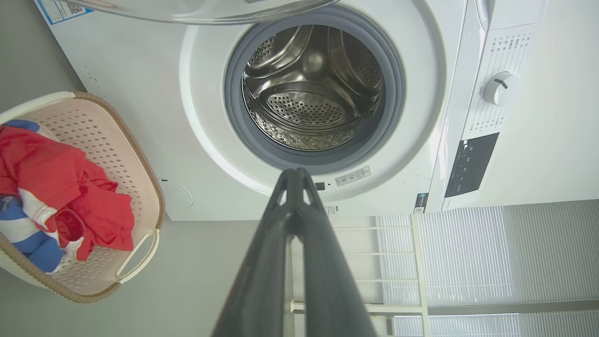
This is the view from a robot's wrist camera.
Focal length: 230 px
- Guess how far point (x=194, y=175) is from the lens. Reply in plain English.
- Somewhere near 22.2 inches.
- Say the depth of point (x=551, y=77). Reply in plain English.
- About 15.3 inches from the camera.
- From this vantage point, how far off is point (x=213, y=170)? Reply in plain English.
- Roughly 21.7 inches.
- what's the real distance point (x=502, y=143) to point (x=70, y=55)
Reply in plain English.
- It comes to 34.8 inches.
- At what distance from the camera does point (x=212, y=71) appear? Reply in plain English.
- That's 17.1 inches.
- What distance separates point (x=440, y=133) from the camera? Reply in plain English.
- The depth is 17.5 inches.
